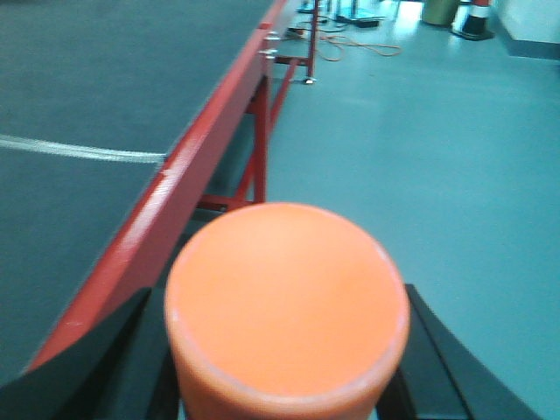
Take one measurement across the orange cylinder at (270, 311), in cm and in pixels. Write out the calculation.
Physical size ≈ 4.7 cm
Opposite edges: (164, 311), (409, 311)
Size in pixels = 409 − 164 = 245 px
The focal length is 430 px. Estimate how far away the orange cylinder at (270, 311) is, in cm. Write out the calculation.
Distance from the camera = focal length × physical size / size in pixels = 430 × 4.7 / 245 = 8.2 cm
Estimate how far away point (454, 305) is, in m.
1.370
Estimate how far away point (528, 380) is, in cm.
117.0
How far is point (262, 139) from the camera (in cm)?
120.0
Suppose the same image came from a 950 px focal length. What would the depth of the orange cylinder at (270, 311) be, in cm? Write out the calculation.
Distance from the camera = focal length × physical size / size in pixels = 950 × 4.7 / 245 = 18.2 cm
